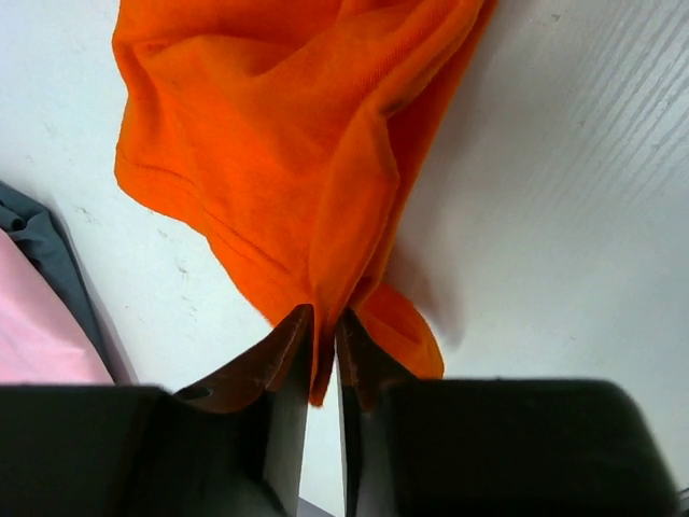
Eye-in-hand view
The point at column 17, row 364 is at a depth of 16 inches.
Checking the point at column 43, row 171 against the point at column 252, row 181, the one with less depth is the point at column 252, row 181.
Judging by eye, the point at column 521, row 98 is 6 inches from the camera.
Of the point at column 488, row 317 and the point at column 686, row 289, the one with the larger depth is the point at column 488, row 317.
Judging by eye, the point at column 80, row 281 is 14 inches from the camera.
